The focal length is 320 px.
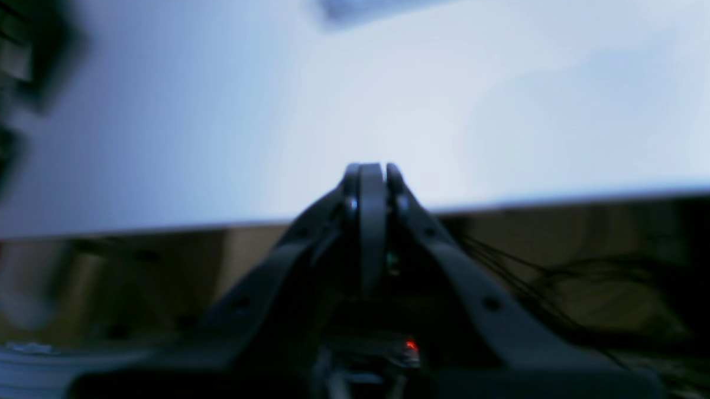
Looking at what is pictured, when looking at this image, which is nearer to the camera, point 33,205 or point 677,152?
point 677,152

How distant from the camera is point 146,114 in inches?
12.48

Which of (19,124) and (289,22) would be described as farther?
(19,124)

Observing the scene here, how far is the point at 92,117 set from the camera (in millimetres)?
354

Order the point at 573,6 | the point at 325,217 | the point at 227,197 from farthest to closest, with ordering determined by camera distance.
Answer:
the point at 227,197 → the point at 573,6 → the point at 325,217

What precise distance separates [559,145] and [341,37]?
0.542 ft

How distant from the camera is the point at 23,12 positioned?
41.5 cm

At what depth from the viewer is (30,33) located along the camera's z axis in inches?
16.22

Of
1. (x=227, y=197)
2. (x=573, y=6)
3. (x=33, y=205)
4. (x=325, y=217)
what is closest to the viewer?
(x=325, y=217)

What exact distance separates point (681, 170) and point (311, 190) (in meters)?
0.178

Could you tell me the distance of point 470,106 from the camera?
0.546ft

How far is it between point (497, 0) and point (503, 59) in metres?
0.039

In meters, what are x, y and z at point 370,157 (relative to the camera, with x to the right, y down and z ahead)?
(0.010, -0.025, 0.189)

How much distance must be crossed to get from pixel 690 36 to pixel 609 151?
5.7 centimetres

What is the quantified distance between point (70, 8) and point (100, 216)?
33.9 centimetres

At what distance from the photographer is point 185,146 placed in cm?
28.6

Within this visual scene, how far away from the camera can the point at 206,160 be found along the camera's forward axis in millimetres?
271

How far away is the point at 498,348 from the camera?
54 mm

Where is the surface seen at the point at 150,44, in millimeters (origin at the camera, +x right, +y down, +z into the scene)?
(-212, -161, 341)

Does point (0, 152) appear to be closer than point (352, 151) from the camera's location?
No

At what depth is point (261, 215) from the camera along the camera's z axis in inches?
8.77

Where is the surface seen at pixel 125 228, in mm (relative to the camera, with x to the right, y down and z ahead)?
(-198, 25, 286)

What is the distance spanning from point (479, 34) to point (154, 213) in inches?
10.99
